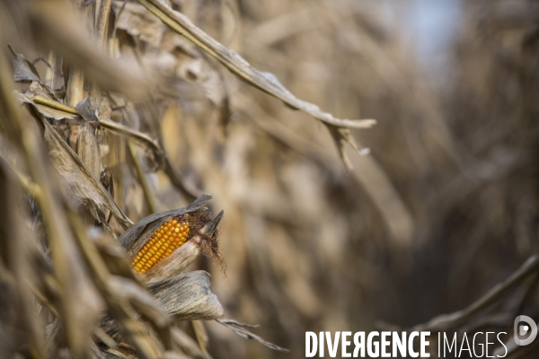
<question>Compute the depth of the curled dry leaf near (77, 173) in camera coordinates. Measure in centimetres. No need to be exact. Use a full sentence.</question>
<answer>From the viewpoint of this photo, the curled dry leaf near (77, 173) is 79 cm away.</answer>
